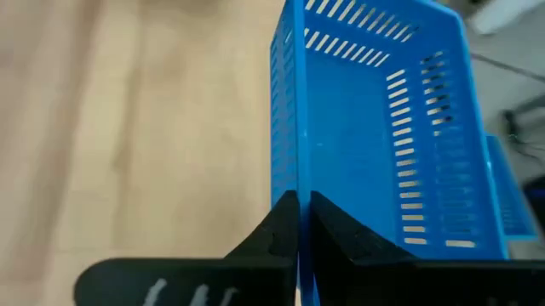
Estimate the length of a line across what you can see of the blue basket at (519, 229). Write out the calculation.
True size ~ 14.4 cm
Opposite edges: (496, 138), (522, 239)
Size in the image = sqrt((522 - 496)**2 + (239 - 138)**2) = 104 px
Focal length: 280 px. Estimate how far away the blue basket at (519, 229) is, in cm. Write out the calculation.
Depth = focal length * true size / size in the image = 280 * 14.4 / 104 = 38.8 cm
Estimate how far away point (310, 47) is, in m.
0.186
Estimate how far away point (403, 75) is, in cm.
19.7
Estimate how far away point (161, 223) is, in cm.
25.8
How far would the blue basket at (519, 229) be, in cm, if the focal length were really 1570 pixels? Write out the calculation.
Depth = focal length * true size / size in the image = 1570 * 14.4 / 104 = 217.4 cm
